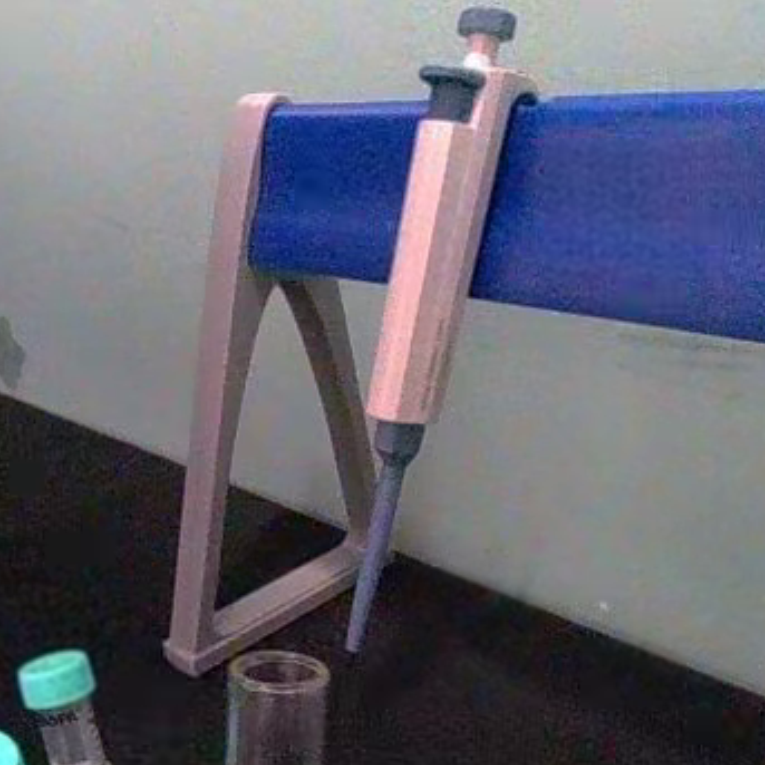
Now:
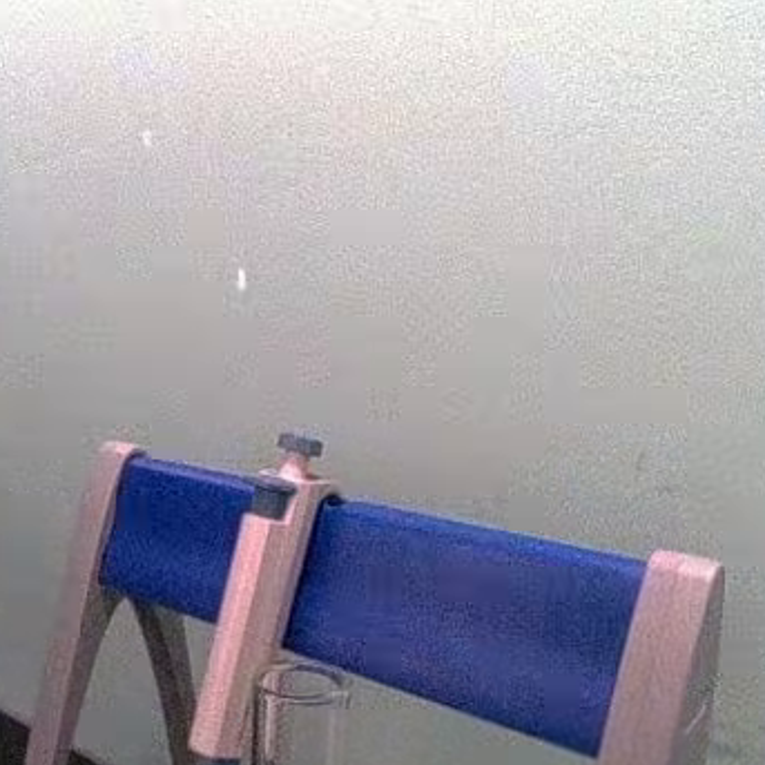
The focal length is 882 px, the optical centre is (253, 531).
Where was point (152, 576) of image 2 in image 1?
[308, 242]
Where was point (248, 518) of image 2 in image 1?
[425, 124]
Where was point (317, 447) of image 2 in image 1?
[509, 24]
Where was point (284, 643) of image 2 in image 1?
[471, 290]
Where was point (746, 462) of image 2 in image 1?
out of view
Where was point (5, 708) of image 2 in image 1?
[162, 451]
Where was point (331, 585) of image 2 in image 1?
[530, 208]
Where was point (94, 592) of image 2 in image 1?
[244, 274]
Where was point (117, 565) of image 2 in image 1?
[267, 237]
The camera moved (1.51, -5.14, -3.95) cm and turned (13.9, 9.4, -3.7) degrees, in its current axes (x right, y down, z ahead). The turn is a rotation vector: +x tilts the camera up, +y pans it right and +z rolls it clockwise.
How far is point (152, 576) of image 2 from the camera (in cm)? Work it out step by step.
In image 1: (308, 242)
Lens distortion: small
Without the rotation = (308, 242) rotated by (-13.9, -9.4, 3.7) degrees = (174, 465)
Disparity in y = 465 − 576 = -111 px
Pixels from centre = 465 − 531 = -66 px
Depth = (focal length × move down − pixels from centre × move ahead) ÷ disparity = (882 × (-5.14) − (-66) × (-3.95)) ÷ (-111) = (-4533.48 − 260.7) ÷ (-111) = -4794.18 ÷ (-111) = 43.2 cm
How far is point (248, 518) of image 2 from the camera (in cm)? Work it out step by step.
In image 1: (425, 124)
Lens distortion: small
Without the rotation = (425, 124) rotated by (-13.9, -9.4, 3.7) degrees = (287, 373)
Disparity in y = 373 − 518 = -145 px
Pixels from centre = 373 − 531 = -158 px
Depth = (focal length × move down − pixels from centre × move ahead) ÷ disparity = (882 × (-5.14) − (-158) × (-3.95)) ÷ (-145) = (-4533.48 − 624.1) ÷ (-145) = -5157.58 ÷ (-145) = 35.6 cm
